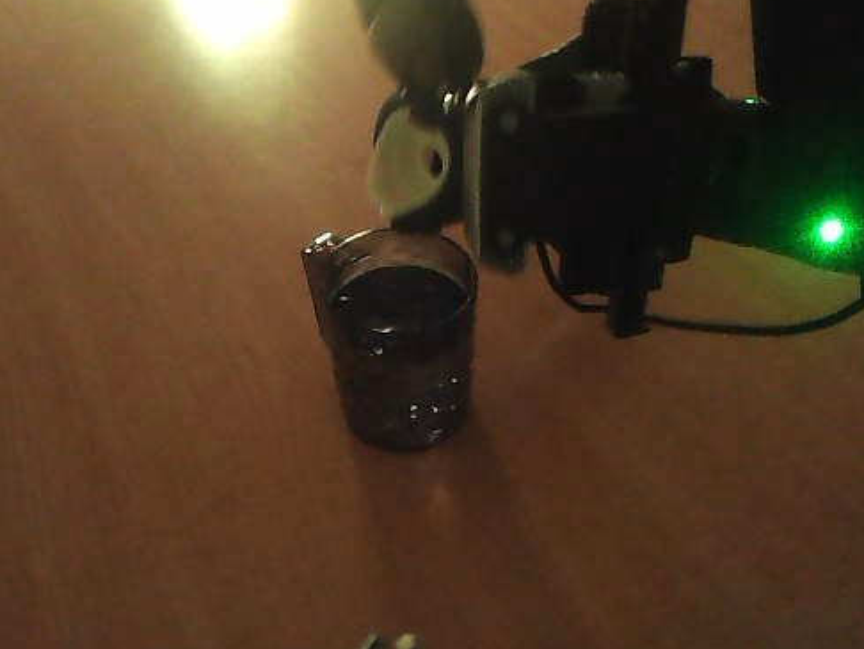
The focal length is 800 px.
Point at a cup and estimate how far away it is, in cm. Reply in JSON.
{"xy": [402, 340], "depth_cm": 38.0}
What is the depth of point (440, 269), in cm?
43.0
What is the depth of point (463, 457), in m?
0.446
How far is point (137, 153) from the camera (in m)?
0.634
